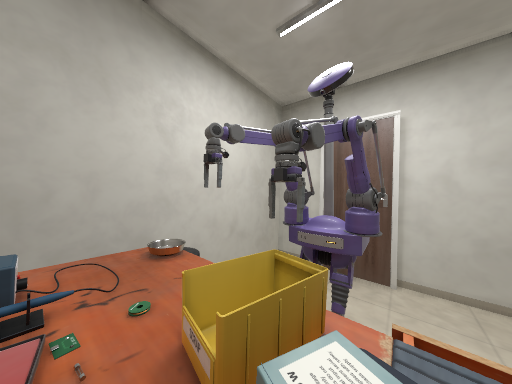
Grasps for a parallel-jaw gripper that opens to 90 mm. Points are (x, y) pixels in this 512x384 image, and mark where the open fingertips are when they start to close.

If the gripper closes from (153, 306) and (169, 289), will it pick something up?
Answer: No

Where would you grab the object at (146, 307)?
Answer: [[121, 314], [156, 305]]

